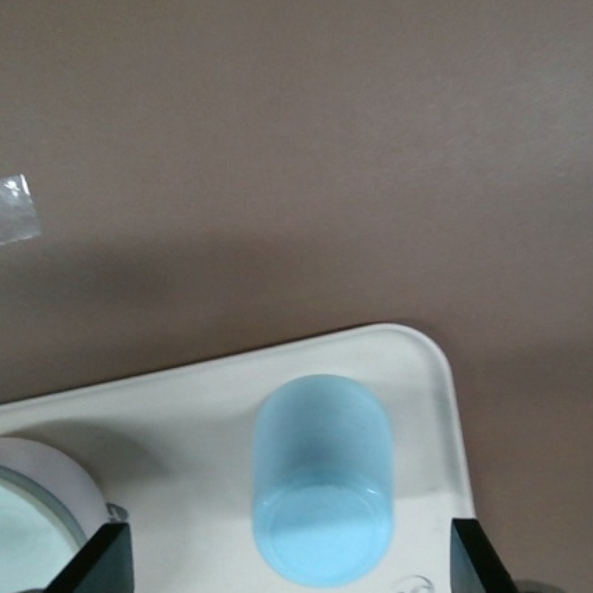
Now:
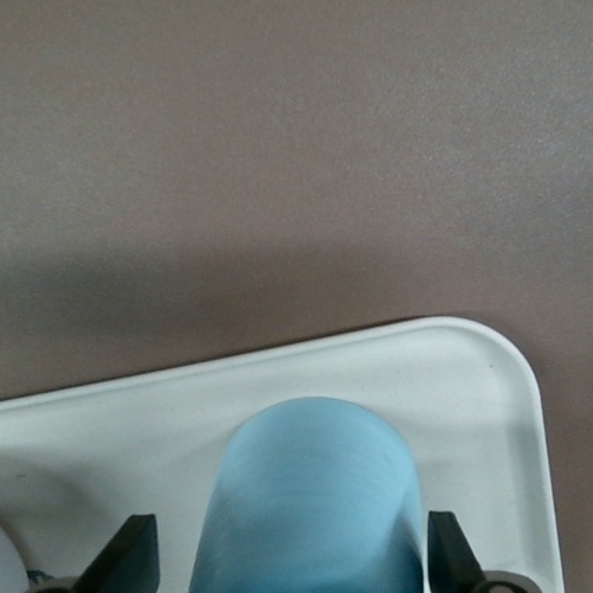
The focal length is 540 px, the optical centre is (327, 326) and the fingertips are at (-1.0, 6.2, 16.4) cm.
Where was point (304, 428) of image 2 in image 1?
[315, 394]
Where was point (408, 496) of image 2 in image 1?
[384, 433]
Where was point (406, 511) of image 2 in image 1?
[383, 442]
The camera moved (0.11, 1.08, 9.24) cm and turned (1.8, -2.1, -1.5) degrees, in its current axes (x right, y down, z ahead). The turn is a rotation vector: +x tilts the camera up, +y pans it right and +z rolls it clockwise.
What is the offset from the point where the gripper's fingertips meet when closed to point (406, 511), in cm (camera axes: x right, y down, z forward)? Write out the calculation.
Match in image 1: (383, 442)
Lens distortion: small
Without the rotation = (383, 442) rotated by (-1.8, 2.1, 1.5) degrees = (400, 462)
Parallax in y = 462 - 511 = -49 px
Pixels from centre = 462 - 326 = 136 px
Depth = (focal length * move down - pixels from centre * move ahead) / parallax = (540 * 1.08 - 136 * 9.24) / (-49) = (583.2 - 1256.64) / (-49) = -673.44 / (-49) = 13.7 cm
Right of the camera = (x - centre x) * depth / focal length = (406 - 327) * 13.7 / 540 = 2.0 cm
Down from the camera = (y - centre y) * depth / focal length = (511 - 326) * 13.7 / 540 = 4.7 cm
Offset = (right, down, depth) - fingertips = (2.0, 4.7, 13.7) - (-1.0, 6.2, 16.4) = (3.0, -1.5, -2.7) cm
Would closing now pinch that exact spot? maybe
